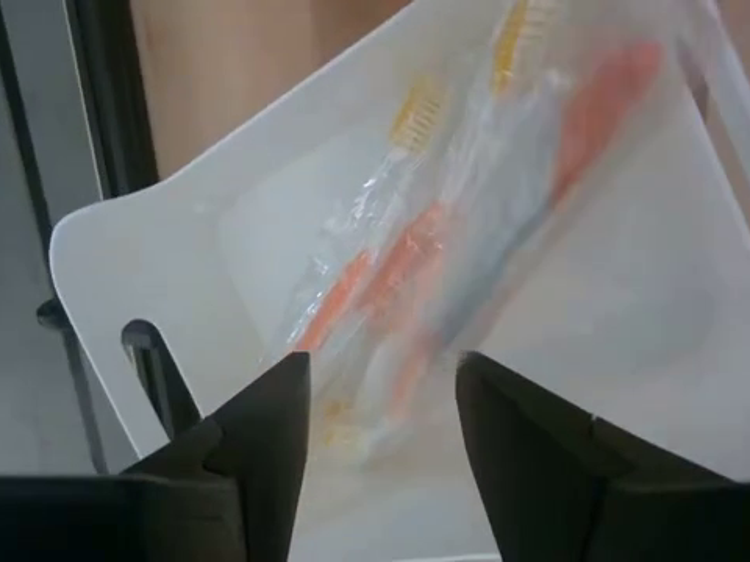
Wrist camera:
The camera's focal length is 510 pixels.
Where does the white bin at x=592, y=375 sit, left or right, with respect to the gripper?
right

